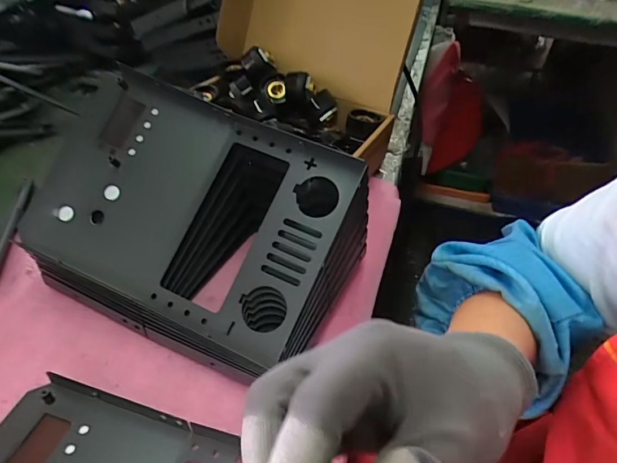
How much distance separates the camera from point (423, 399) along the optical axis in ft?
0.55

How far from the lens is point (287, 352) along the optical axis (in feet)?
0.92

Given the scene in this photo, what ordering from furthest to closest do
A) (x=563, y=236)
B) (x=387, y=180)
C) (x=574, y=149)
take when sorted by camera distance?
(x=574, y=149)
(x=387, y=180)
(x=563, y=236)

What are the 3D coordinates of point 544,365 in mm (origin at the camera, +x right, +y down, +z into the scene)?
(142, 80, 267)

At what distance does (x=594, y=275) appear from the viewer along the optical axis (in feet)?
0.93

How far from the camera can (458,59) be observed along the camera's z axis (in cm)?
97.5

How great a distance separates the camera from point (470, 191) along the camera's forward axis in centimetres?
152.3

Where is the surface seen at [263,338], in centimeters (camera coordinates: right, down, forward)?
(-3.0, 7.1, 29.6)

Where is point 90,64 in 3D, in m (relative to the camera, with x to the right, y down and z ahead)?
(-0.325, -0.249, 0.662)

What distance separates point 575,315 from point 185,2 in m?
0.54

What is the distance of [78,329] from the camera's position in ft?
1.04

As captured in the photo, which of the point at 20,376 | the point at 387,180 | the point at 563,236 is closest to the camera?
the point at 20,376

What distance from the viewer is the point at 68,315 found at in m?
0.33

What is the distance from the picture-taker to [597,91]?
1334 millimetres

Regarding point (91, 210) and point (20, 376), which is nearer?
point (20, 376)

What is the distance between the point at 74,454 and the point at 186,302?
10.7cm

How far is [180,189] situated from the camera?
33.3 cm

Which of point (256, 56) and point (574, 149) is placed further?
point (574, 149)

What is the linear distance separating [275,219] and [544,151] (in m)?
1.34

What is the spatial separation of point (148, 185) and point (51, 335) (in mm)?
125

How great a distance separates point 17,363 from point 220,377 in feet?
0.44

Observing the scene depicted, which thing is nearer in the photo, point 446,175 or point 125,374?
point 125,374

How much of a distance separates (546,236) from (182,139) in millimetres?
286
